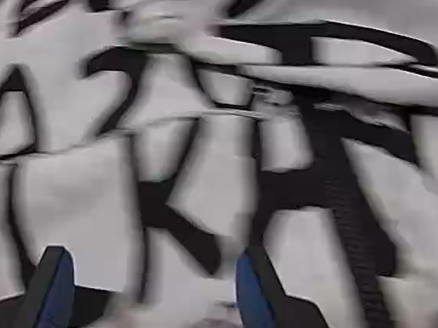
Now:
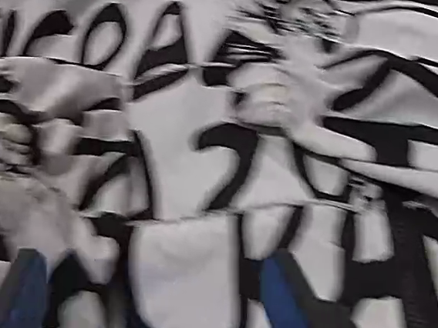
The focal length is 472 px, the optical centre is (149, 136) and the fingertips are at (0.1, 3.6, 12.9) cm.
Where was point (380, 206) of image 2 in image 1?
[291, 112]
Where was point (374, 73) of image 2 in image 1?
out of view
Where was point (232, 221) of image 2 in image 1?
[123, 142]
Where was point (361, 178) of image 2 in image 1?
[265, 84]
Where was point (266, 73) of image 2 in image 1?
out of view
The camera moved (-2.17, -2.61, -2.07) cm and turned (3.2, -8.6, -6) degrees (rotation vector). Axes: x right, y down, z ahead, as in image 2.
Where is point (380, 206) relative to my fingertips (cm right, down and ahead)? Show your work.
Same point in image 1: (291, 112)
Lens distortion: too large to triangulate
Depth by eye: about 20.3 cm
Right of the camera: about 10.9 cm
Down from the camera: about 3.3 cm
Offset = (right, down, depth) - fingertips = (10.9, 3.3, 20.3) - (0.1, 3.6, 12.9) = (10.8, -0.3, 7.4) cm
If I closed now, would that point be between the fingertips? no
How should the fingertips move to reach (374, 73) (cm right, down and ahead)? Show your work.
Same point in image 1: out of view, so can't triangulate
Depth by eye: about 22.6 cm
Right of the camera: about 11.8 cm
Down from the camera: about -3.3 cm
Offset = (right, down, depth) - fingertips = (11.8, -3.3, 22.6) - (0.1, 3.6, 12.9) = (11.7, -6.9, 9.7) cm
If I closed now, would that point be between the fingertips? no
